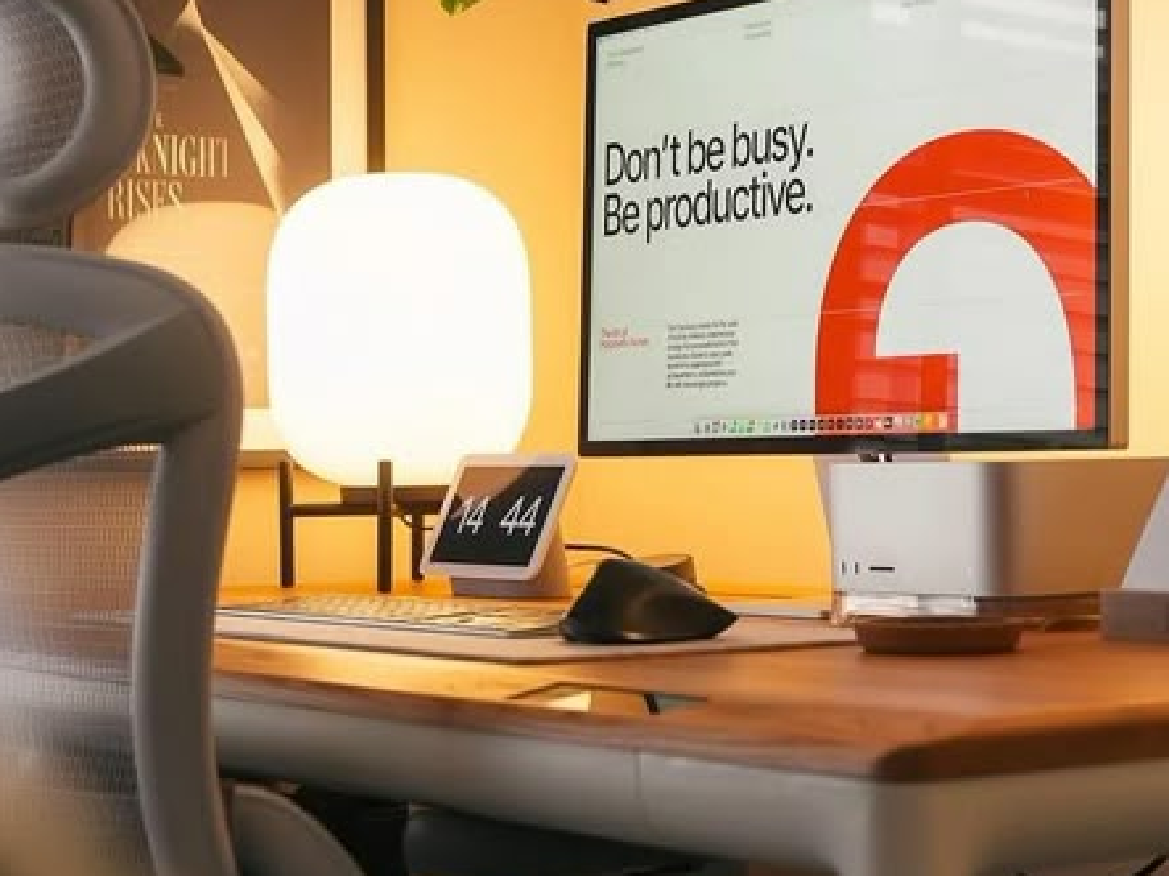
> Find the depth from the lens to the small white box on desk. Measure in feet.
Approx. 9.1 feet.
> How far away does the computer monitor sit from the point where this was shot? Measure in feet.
Approx. 9.9 feet.
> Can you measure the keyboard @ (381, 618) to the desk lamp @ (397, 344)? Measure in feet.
Approx. 1.9 feet.
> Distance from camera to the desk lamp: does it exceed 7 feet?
Yep.
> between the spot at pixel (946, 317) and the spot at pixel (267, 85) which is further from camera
The spot at pixel (267, 85).
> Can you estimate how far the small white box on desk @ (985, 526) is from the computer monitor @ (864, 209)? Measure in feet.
Approx. 1.1 feet.
